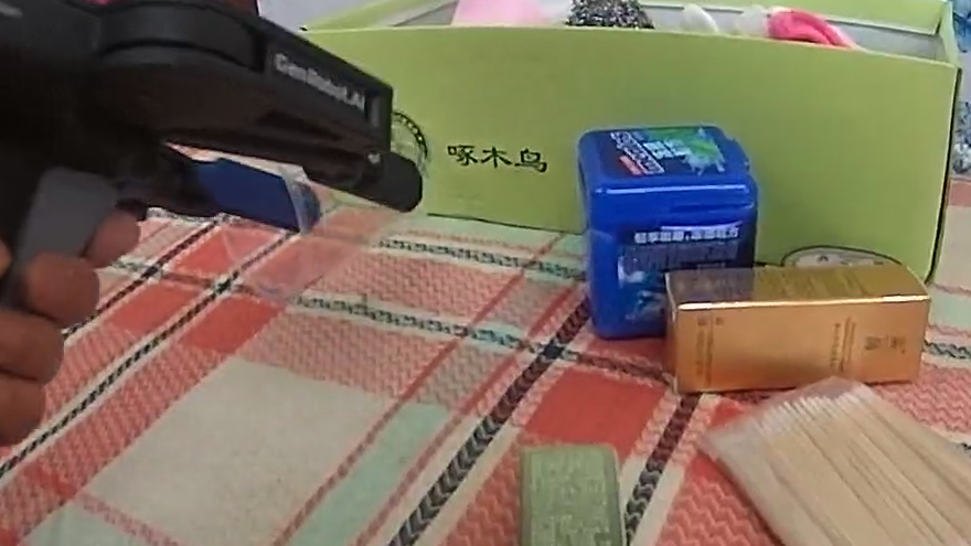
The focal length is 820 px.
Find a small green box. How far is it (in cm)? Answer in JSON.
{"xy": [573, 544], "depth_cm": 14.5}
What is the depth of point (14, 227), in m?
0.15
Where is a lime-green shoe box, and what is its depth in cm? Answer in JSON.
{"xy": [669, 102], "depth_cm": 28.6}
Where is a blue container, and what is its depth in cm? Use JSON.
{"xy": [662, 224], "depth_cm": 25.0}
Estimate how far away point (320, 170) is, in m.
0.22
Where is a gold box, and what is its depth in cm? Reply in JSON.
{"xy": [797, 322], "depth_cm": 23.6}
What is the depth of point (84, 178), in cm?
16.5
